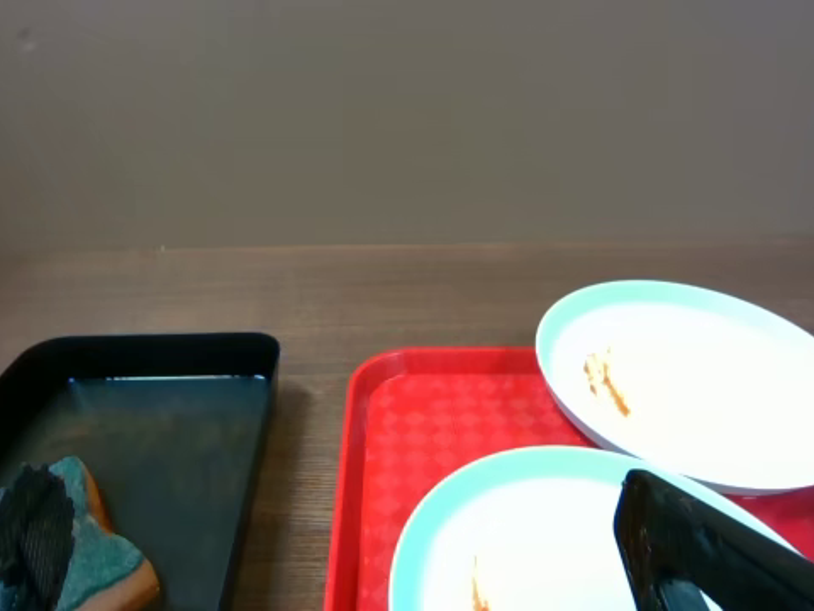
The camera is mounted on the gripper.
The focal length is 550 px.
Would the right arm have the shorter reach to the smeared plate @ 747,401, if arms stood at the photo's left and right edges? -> yes
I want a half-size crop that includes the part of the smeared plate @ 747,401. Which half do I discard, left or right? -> left
